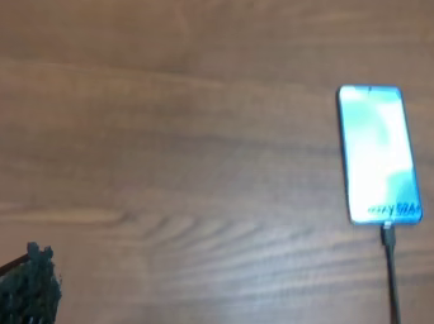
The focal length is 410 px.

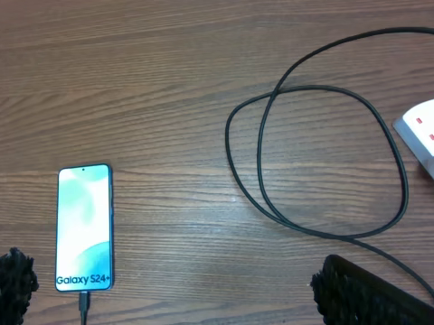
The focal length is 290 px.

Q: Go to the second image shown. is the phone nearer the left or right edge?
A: left
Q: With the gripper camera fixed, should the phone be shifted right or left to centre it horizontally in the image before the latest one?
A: left
